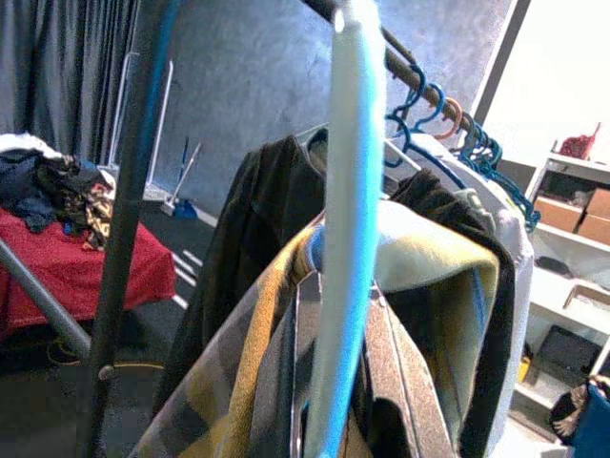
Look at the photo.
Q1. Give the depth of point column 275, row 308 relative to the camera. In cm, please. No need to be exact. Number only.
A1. 10

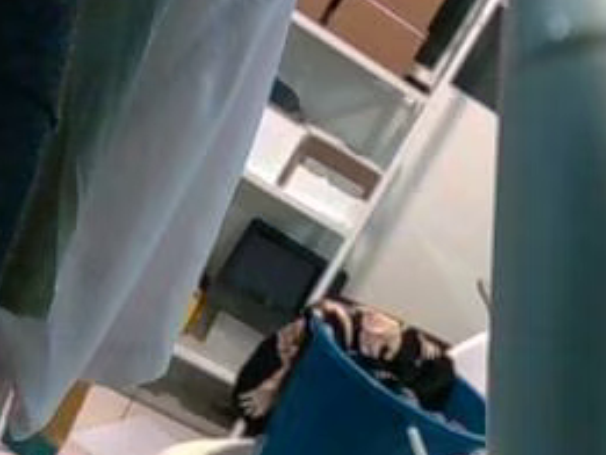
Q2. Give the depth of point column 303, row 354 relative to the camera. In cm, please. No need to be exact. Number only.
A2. 109

